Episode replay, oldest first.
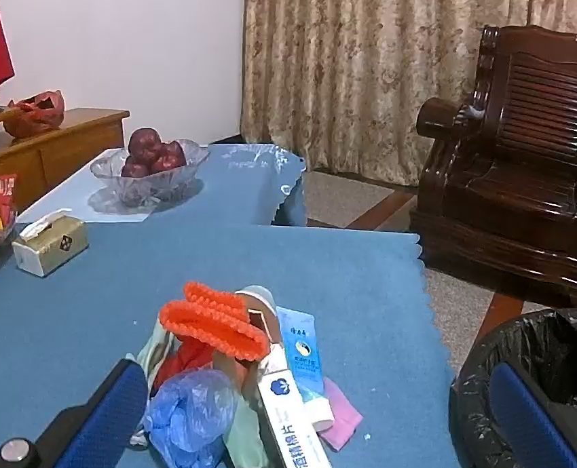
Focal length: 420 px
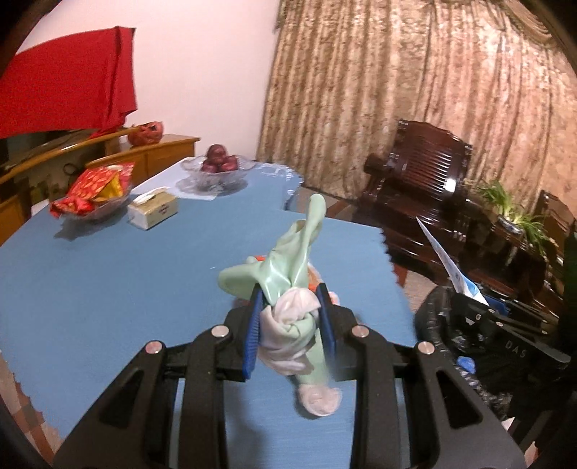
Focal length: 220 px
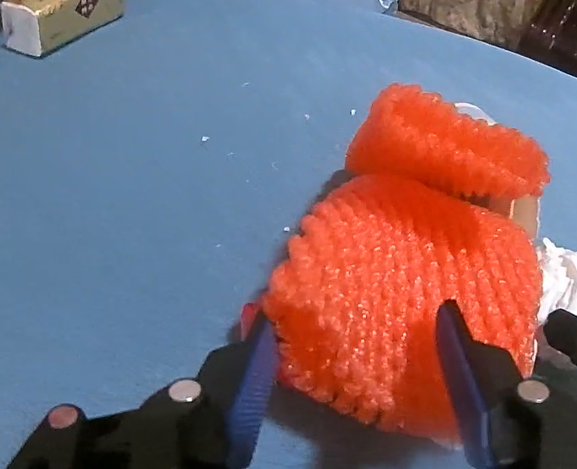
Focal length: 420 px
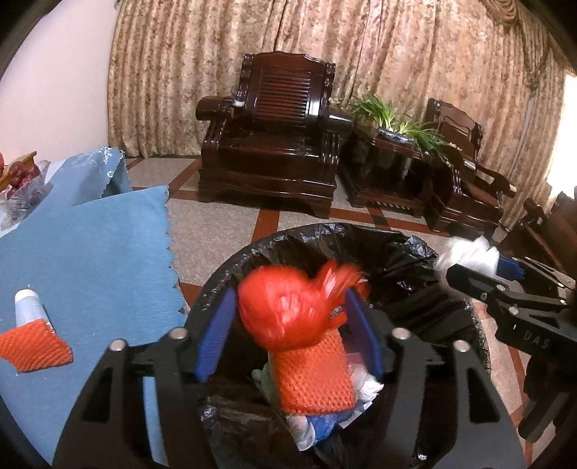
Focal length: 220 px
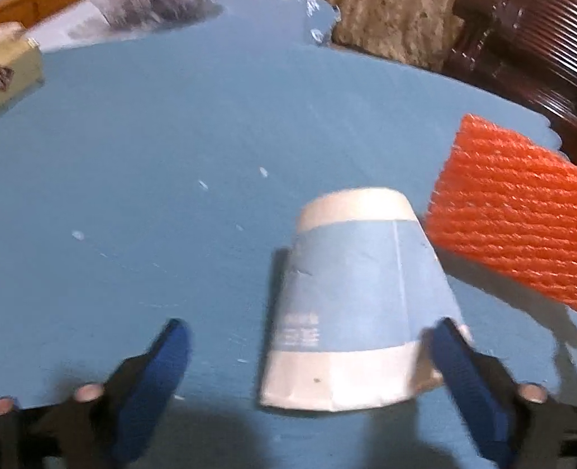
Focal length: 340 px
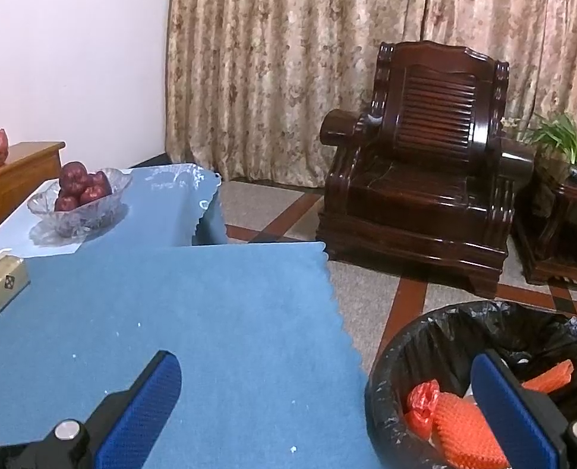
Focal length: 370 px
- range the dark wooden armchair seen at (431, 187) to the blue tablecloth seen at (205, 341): 4.2 ft
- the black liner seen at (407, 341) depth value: 1.4 ft
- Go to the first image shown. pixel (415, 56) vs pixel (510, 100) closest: pixel (510, 100)
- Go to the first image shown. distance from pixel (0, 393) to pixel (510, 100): 6.7 ft
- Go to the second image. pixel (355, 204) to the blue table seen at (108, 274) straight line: 7.2 ft
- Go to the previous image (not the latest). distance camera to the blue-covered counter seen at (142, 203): 0.6 ft
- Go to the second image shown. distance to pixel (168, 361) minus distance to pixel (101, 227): -1.2 ft
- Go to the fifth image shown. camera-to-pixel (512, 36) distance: 3.8 ft
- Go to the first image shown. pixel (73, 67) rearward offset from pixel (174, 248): 3.3 ft
